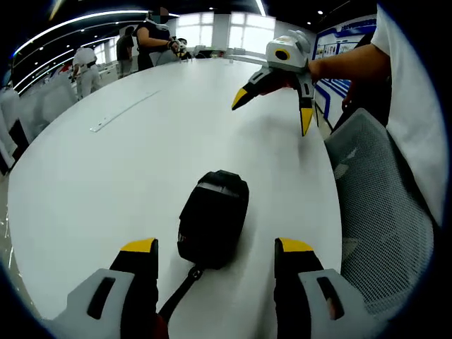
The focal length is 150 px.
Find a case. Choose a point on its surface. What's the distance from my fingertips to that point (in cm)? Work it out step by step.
Where the fingertips would meet: pixel (227, 241), depth ≈ 11.6 cm
Case: pixel (213, 217), depth ≈ 9.8 cm
Forward = object depth - fingertip depth = 9.8 - 11.6 = -1.8 cm
Right of the fingertips ≈ -1.0 cm
Down from the fingertips ≈ -2.7 cm
Straight-line distance = sqrt(forward^2 + right^2 + down^2) = sqrt((-1.8)^2 + (-1.0)^2 + (-2.7)^2) = 3.4 cm
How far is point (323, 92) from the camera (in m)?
2.312
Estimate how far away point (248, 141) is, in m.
0.299
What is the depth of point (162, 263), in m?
0.137
